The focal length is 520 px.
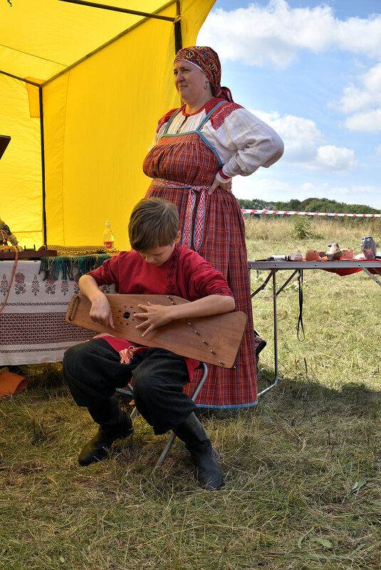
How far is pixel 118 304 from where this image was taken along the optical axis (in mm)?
2125

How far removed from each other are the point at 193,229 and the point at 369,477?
1.49m

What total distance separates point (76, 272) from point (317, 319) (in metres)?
3.12

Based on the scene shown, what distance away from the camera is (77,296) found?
7.31 ft

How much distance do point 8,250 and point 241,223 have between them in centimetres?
139

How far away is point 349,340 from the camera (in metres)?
4.66

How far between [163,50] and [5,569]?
372 cm

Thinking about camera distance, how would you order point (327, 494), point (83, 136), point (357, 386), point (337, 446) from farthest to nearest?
point (83, 136) → point (357, 386) → point (337, 446) → point (327, 494)

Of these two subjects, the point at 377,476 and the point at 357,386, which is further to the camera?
the point at 357,386

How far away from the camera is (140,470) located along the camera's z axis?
87.0 inches

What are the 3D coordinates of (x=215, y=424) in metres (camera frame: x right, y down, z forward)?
(0.13, 0.75, 2.80)

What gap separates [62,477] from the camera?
2.16 metres

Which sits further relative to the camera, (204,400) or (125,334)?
(204,400)

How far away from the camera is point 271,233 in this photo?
12.6 meters

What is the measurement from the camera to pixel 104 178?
16.9 feet

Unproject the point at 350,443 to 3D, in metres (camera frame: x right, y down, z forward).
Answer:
(0.78, 0.78, 2.54)

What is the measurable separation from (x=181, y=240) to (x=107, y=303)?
2.78 ft

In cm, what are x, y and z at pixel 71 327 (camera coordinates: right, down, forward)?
(-75, 27, 328)

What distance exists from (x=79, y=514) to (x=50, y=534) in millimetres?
143

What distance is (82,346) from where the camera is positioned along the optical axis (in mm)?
2076

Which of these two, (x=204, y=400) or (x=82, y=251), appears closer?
(x=204, y=400)

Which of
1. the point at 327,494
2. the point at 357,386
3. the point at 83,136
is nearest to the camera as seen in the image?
the point at 327,494

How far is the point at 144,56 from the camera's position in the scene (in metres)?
4.38
